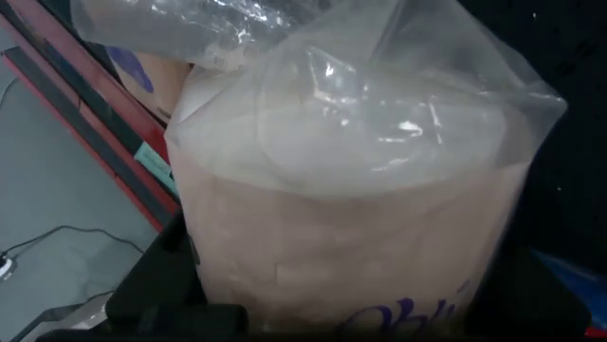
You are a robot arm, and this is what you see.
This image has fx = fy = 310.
Operator: Range to the point at <48, 111>?
Robot: 128.3 cm
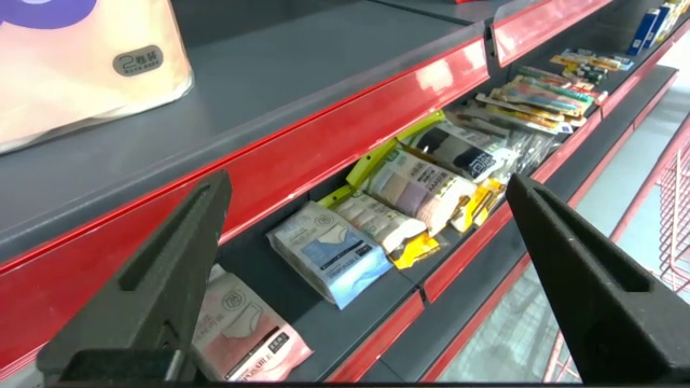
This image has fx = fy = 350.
Operator: Range to the point at <445, 253>?
Robot: 65.2 cm
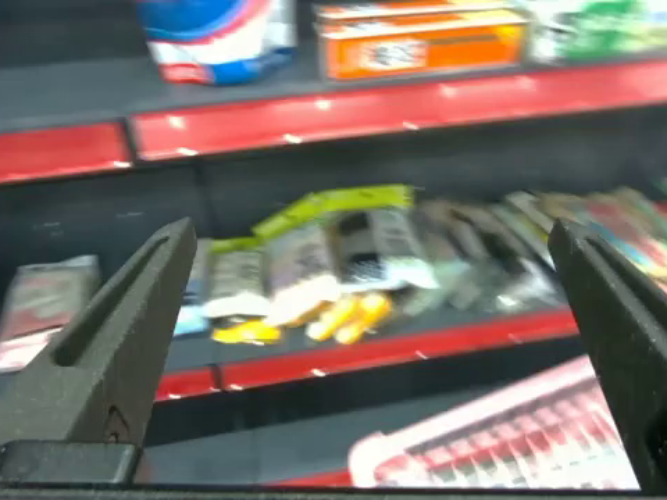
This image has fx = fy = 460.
Operator: Range to the point at <431, 202>?
Robot: 86.2 cm
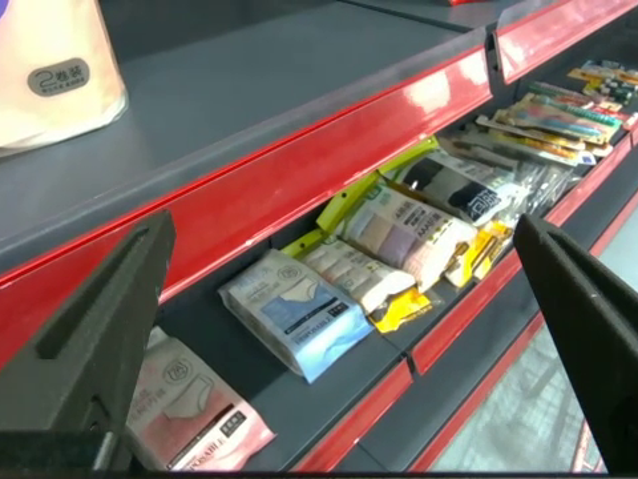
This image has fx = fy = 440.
Operator: Range to the point at <101, 229>?
Robot: 17.2 cm
